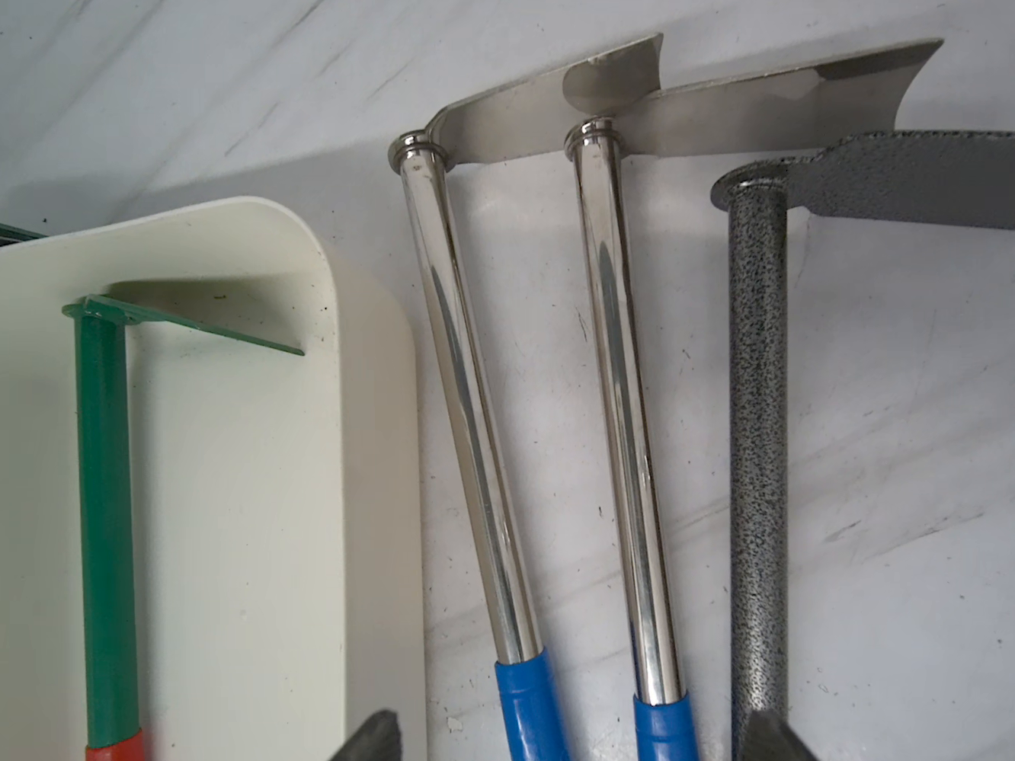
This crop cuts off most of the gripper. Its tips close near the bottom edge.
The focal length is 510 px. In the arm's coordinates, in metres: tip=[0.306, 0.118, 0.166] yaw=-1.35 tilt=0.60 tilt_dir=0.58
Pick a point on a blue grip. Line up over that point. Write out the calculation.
Blue grip: pixel (526, 681)
Going straight down, the gripper lands at: (649, 604)
Gap right in the picture: about -0.057 m
Gap up in the picture: about -0.035 m
Picture right, in the arm's axes = (cos(yaw), sin(yaw)) = (cos(-1.35), sin(-1.35)) = (0.219, -0.976)
Picture up, in the arm's axes = (-sin(yaw), cos(yaw)) = (0.976, 0.219)
Move = gap right * picture right + gap up * picture up = -0.057 * (0.219, -0.976) + (-0.035) * (0.976, 0.219) = (-0.047, 0.048) m
Target = tip + move = (0.306, 0.118) + (-0.047, 0.048) = (0.259, 0.166) m
Distance to move = sqrt((-0.047)^2 + 0.048^2) = 0.067 m
Lined up before moving (within 0.02 m)? 0.067 >= 0.02, so no
